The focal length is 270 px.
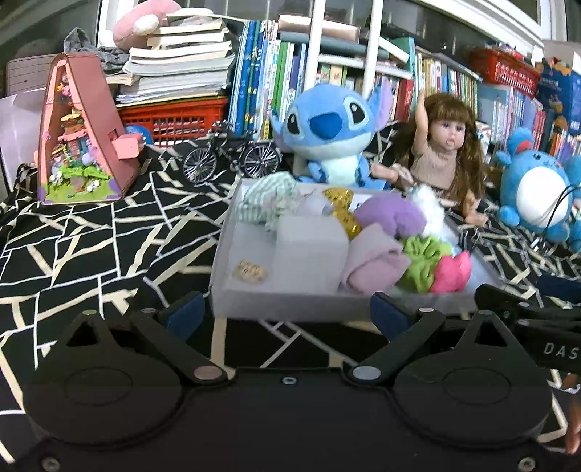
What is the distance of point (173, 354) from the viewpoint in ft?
0.21

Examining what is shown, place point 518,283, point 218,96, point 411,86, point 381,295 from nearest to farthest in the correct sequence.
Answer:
point 381,295
point 518,283
point 218,96
point 411,86

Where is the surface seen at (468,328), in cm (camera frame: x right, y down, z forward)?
(5.9, 3.2, 7.0)

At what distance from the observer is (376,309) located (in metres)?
0.13

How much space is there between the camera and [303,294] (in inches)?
7.91

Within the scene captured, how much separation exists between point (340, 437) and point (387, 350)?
3.3 cm

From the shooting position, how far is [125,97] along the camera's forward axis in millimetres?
386

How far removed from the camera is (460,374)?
4.9cm

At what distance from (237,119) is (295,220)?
12.79 inches

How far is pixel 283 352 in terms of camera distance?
0.632 feet

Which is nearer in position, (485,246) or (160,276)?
(160,276)

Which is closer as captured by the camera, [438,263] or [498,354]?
[498,354]

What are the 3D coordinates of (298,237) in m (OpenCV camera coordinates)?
(0.008, 0.007, 0.224)

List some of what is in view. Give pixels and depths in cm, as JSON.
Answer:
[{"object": "toy bicycle", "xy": [232, 156], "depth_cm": 46.7}, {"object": "shallow grey tray", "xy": [254, 303], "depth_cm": 20.5}, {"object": "green striped cloth", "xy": [265, 199], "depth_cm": 32.0}, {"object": "blue alien plush", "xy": [326, 134], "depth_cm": 37.8}, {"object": "pink triangular dollhouse", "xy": [80, 134], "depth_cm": 31.1}, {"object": "lilac rolled cloth", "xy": [373, 261], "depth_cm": 22.8}]

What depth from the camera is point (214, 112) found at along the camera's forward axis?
0.44 metres

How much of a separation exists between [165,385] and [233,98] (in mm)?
498

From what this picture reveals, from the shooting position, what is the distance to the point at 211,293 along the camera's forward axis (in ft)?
0.65

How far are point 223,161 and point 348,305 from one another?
0.36 metres
